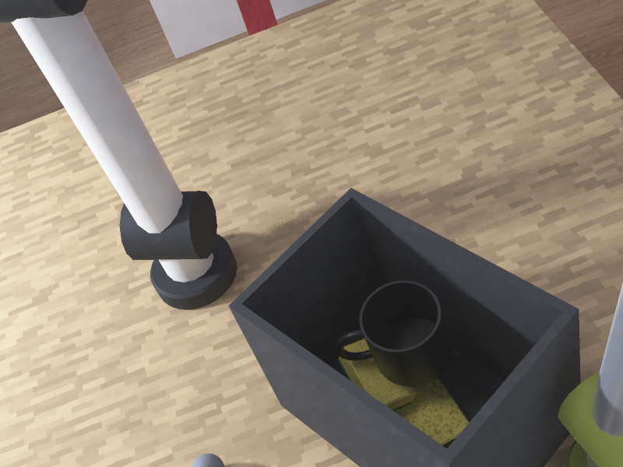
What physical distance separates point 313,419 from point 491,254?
13.36 inches

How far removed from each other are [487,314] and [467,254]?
0.088 m

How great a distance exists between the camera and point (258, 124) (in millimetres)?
1474

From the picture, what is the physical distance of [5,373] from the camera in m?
1.259

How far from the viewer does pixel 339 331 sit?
44.08 inches

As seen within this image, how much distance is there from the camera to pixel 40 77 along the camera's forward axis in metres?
2.888

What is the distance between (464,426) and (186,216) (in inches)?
17.15

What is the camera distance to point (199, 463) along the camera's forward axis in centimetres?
104.7

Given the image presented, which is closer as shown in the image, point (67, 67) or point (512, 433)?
point (512, 433)

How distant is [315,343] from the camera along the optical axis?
109.1 centimetres

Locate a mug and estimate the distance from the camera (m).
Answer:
[400, 328], 1.047 m

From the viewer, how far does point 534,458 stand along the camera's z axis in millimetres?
950

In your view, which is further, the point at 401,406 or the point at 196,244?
the point at 196,244

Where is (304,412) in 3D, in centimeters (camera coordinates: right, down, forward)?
(-0.9, 21.2, 105.2)

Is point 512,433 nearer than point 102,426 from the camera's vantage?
Yes

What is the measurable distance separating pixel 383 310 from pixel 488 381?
0.163 meters

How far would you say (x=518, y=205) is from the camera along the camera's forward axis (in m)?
1.232

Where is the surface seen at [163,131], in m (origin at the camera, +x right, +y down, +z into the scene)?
(-0.254, -0.175, 1.521)
